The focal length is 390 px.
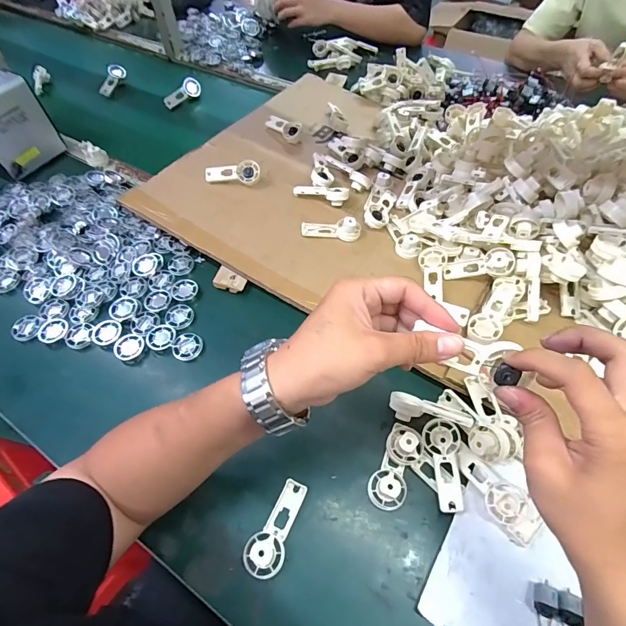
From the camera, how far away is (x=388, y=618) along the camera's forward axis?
1.202 feet

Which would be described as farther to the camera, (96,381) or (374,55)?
(374,55)

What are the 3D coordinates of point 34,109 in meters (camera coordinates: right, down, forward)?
(-0.540, -0.395, 0.753)

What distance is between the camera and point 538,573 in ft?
1.239

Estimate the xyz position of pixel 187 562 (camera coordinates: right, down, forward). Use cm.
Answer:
(-12.8, 25.5, 39.8)

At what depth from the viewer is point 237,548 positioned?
0.405m

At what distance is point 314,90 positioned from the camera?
88.3cm

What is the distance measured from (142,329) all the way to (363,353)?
397mm

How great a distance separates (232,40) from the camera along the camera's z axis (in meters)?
1.096

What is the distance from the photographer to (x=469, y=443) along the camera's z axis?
0.418m

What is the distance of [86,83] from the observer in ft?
3.433

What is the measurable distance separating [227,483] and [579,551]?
0.333m

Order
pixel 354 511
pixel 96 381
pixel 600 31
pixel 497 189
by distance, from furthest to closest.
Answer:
1. pixel 600 31
2. pixel 497 189
3. pixel 96 381
4. pixel 354 511

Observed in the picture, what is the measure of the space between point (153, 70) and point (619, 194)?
1.131 meters

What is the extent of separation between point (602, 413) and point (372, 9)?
3.866 ft

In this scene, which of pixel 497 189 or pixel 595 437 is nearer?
pixel 595 437

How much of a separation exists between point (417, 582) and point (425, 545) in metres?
0.033

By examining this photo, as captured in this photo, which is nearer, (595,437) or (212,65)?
(595,437)

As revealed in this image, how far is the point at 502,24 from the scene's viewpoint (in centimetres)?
221.9

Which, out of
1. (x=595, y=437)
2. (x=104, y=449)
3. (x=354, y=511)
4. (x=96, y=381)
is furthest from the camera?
(x=96, y=381)

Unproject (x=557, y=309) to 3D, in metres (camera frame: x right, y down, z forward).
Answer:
(0.341, -0.004, 0.541)

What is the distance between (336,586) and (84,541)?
23.5 centimetres

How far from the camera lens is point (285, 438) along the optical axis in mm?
466
